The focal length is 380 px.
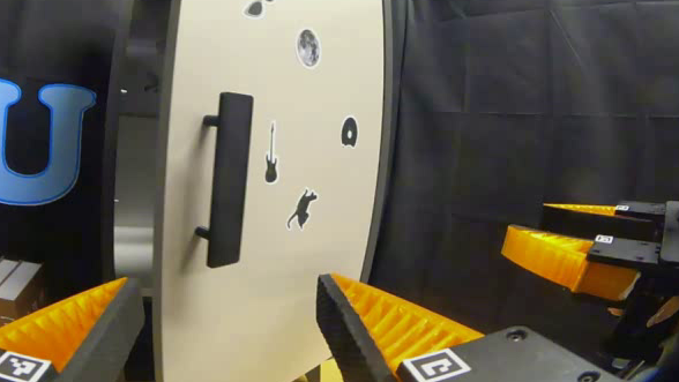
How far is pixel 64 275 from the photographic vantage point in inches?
27.04

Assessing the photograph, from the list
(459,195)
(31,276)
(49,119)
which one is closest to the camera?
(31,276)

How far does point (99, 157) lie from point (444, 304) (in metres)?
1.148

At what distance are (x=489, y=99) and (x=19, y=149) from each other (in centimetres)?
132.9

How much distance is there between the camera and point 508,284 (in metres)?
1.192

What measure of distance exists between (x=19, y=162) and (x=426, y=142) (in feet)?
3.701

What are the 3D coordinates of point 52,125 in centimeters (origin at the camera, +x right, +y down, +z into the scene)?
(-60.3, -13.2, 60.0)

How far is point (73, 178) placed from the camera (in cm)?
66.1

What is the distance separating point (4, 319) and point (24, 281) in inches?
3.53

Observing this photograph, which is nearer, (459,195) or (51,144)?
(51,144)

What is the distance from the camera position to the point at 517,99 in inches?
44.82

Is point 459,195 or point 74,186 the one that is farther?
point 459,195

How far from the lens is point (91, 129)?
2.185 feet

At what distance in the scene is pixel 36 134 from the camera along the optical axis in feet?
1.899

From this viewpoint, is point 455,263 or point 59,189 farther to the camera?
point 455,263

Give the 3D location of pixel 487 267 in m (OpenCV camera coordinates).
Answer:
(0.517, 0.313, 1.182)

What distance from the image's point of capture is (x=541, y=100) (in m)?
1.147

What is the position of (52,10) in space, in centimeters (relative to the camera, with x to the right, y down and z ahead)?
(-61.0, -42.7, 52.7)

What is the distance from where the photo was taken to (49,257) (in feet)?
2.145

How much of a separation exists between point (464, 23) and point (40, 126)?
134.9 centimetres

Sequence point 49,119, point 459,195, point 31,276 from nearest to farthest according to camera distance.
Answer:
point 31,276 → point 49,119 → point 459,195

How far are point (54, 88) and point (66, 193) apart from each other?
0.897 feet

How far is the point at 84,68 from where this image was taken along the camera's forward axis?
0.620m
